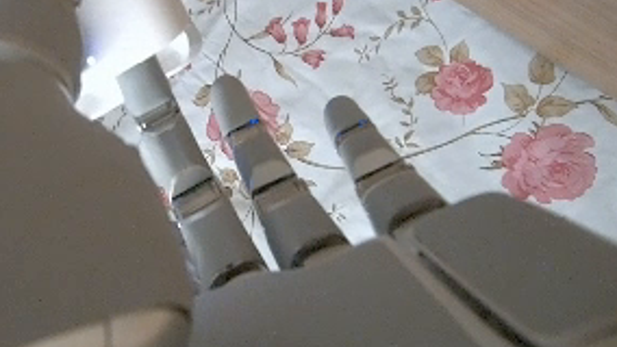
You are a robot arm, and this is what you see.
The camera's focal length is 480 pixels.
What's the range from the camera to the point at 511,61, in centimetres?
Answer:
It's roughly 46.6cm from the lens.
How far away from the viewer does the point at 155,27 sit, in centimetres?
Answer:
About 12.8cm from the camera.
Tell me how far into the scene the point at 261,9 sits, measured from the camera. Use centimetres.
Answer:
Roughly 54.8cm from the viewpoint.
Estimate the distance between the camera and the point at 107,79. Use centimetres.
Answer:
I'd estimate 13.5cm.
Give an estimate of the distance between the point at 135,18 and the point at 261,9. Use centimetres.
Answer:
44.3cm or so.
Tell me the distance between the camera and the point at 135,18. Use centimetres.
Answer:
Maybe 12.5cm.
